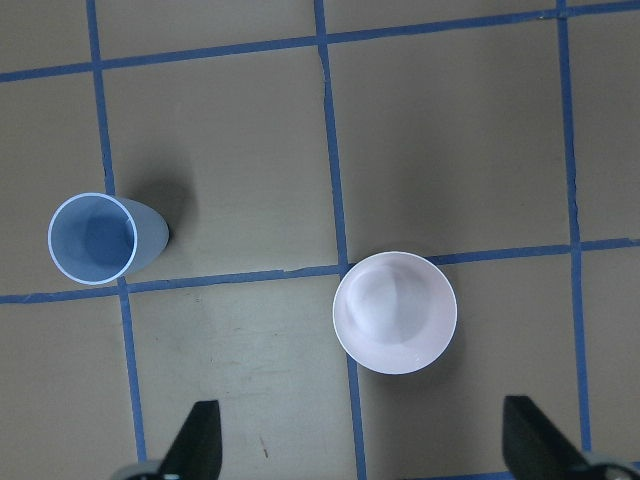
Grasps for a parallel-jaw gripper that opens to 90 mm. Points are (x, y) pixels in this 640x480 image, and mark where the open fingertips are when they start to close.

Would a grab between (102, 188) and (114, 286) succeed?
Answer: Yes

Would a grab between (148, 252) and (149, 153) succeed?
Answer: No

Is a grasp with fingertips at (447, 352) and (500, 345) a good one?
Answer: No

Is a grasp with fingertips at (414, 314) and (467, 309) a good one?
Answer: Yes

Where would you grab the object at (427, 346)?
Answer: [[413, 308], [468, 308]]

